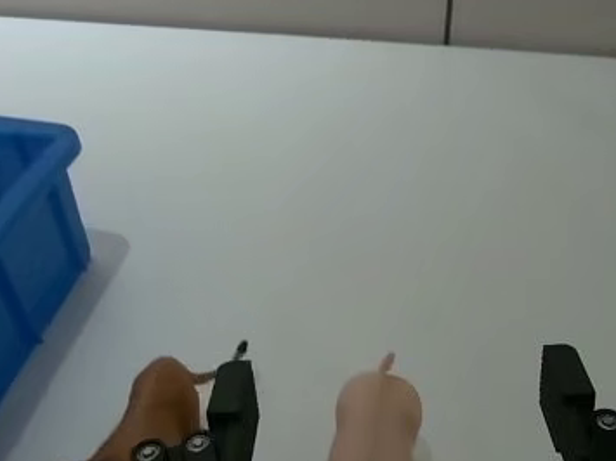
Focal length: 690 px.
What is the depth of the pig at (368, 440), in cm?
23.5
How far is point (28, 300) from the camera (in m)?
0.289
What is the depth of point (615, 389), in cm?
29.1
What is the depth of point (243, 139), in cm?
43.3
